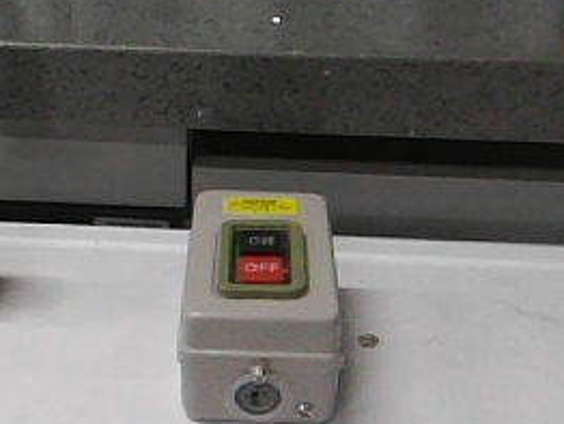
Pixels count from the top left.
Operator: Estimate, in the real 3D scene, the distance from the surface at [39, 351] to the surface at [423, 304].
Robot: 17.0cm.
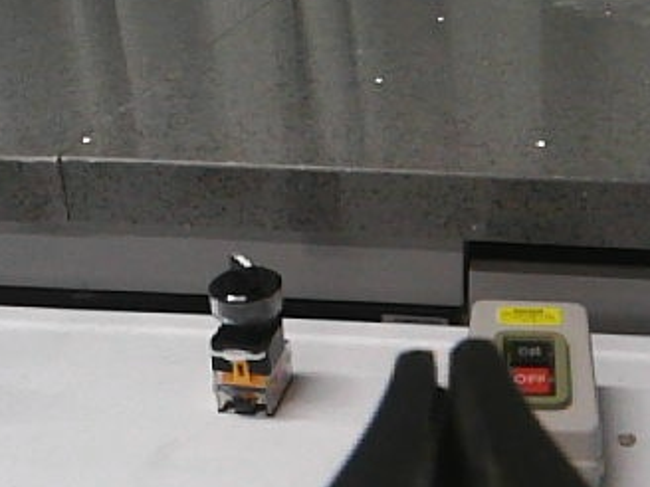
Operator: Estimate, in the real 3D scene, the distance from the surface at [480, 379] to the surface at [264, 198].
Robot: 43.8cm.
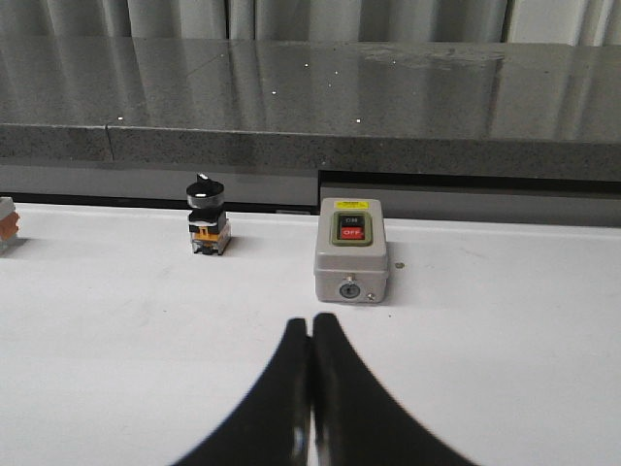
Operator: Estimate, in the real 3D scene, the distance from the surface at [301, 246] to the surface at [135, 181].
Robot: 21.1cm.
